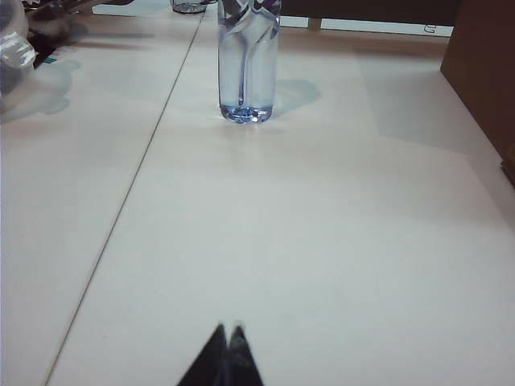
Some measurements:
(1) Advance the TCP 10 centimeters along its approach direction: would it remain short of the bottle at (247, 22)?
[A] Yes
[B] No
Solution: [A] Yes
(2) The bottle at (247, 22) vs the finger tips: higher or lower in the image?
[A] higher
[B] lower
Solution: [A] higher
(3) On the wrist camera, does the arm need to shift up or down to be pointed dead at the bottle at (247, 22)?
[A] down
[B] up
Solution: [B] up
